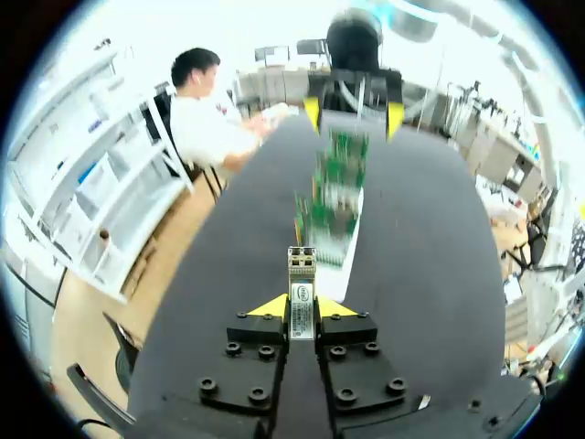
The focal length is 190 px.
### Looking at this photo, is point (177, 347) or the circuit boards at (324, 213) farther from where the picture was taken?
Point (177, 347), it's more distant.

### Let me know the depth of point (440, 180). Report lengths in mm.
417 millimeters, roughly.

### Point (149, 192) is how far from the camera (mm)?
Roughly 1371 millimeters.

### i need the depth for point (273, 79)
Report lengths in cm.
235.3 centimeters, roughly.

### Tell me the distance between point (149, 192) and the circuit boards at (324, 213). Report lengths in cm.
Somewhere around 188.8 centimeters.

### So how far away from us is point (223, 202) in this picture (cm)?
39.7 centimeters, roughly.

